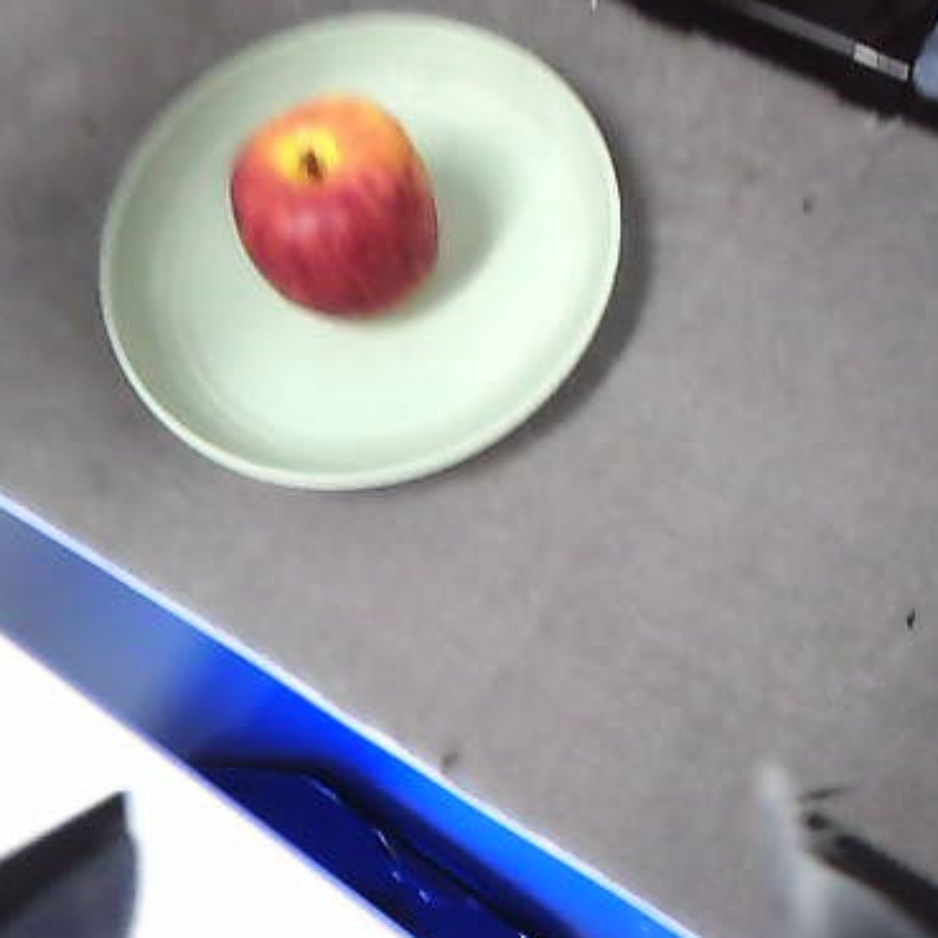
Query: If the green plate at (293, 395) were laid flat and centered on top of the apple, would it overhang the edges? Answer in JSON.
Result: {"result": "yes"}
Query: When packing a bag, which of the apple or the green plate at (293, 395) is the less bulky item to fit in? Answer in JSON.
Result: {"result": "the apple"}
